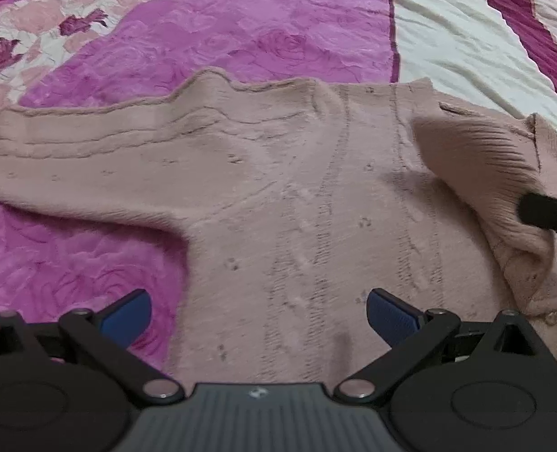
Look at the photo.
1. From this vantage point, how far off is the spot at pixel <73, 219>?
20.3 cm
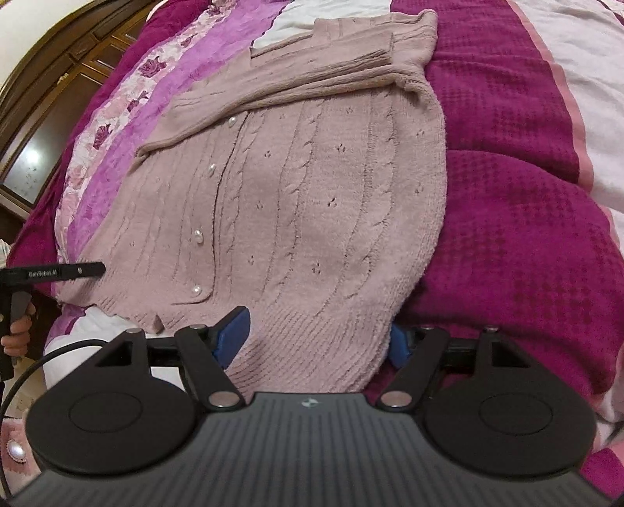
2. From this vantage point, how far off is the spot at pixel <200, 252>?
27.0 cm
